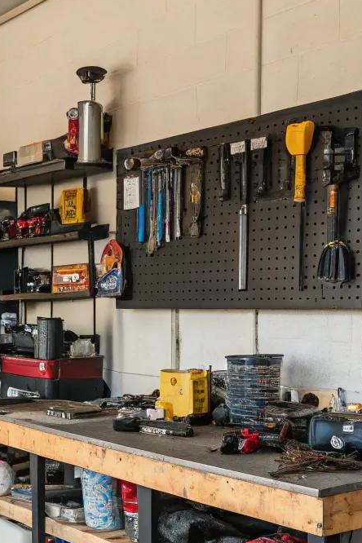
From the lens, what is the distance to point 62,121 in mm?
4087

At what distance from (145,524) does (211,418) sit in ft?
1.89

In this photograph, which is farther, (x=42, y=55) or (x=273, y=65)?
(x=42, y=55)

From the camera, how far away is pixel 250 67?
10.1 feet

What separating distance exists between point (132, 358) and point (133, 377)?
82mm

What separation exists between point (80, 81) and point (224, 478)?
250 cm

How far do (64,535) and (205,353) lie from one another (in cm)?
93

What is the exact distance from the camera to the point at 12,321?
4139 millimetres

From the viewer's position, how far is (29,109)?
4.33 meters

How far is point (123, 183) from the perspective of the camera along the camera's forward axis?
11.6 ft

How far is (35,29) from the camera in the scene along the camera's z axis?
431 cm

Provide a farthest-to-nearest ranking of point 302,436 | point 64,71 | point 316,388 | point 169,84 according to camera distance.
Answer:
point 64,71, point 169,84, point 316,388, point 302,436

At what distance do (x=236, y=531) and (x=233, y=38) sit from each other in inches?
70.9

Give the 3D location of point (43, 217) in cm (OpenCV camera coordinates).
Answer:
(-65, -25, 387)

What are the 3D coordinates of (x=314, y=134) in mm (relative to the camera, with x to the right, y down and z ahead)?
(430, -437, 2746)

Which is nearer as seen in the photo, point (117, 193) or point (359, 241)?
point (359, 241)

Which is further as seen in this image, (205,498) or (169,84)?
(169,84)

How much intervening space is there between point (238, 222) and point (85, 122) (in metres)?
0.98

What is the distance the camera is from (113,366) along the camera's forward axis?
144 inches

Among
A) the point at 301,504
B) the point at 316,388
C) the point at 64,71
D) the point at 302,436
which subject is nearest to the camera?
the point at 301,504

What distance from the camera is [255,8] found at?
10.2ft

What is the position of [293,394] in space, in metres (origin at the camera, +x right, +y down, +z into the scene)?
(0.38, 0.42, 2.80)

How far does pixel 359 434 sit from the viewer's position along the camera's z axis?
6.74 feet
